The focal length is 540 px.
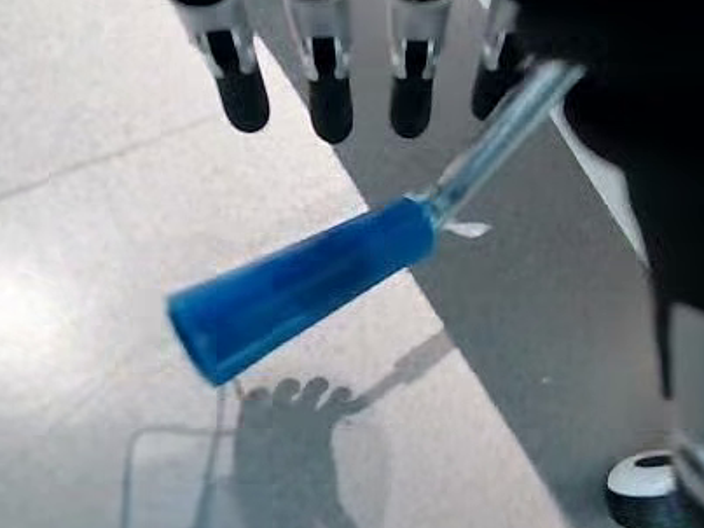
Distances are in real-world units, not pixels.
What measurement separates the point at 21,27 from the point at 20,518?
0.370m

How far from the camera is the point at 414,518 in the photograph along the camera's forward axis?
1.395 ft

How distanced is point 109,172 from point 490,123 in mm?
326

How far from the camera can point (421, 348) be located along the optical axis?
1.586ft

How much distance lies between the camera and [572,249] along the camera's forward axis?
0.588 m

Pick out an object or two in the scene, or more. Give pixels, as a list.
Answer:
- blue grip [297, 287]

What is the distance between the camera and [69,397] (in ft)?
1.262

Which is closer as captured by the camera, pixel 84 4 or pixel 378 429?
pixel 378 429

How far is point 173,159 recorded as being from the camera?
18.64 inches

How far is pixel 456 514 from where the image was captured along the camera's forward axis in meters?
0.437

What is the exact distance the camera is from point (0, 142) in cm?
43.5

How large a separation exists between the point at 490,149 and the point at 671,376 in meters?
0.138

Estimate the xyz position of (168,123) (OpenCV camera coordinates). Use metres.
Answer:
(-0.152, -0.115, 0.484)

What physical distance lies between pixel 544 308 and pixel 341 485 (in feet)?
0.904

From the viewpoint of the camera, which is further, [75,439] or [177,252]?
[177,252]

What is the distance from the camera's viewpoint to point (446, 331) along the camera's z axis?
1.633ft

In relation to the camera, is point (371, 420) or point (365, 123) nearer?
point (371, 420)

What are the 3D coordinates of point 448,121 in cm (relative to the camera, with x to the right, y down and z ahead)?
(10.3, -15.0, 59.1)
